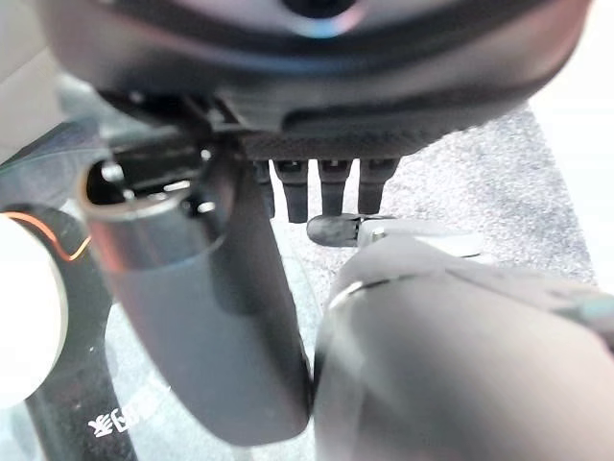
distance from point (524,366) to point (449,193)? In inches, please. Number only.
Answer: 20
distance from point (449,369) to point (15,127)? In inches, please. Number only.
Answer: 26
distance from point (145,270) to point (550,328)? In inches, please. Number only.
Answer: 4
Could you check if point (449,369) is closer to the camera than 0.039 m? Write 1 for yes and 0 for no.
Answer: 0
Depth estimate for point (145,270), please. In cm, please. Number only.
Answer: 6
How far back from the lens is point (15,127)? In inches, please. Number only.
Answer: 18
